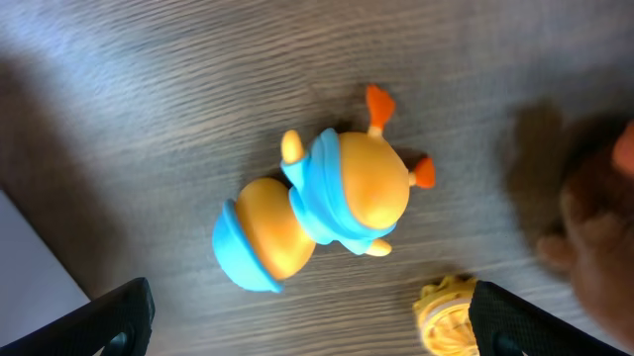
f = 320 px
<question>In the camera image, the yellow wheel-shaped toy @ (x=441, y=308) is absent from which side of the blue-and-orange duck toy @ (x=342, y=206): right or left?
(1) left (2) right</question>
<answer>1</answer>
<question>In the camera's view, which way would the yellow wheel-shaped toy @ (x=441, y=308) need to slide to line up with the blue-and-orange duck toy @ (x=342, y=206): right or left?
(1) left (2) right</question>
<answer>1</answer>
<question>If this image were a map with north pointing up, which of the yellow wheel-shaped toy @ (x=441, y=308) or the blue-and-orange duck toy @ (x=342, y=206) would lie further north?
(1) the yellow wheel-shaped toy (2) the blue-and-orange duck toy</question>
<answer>2</answer>
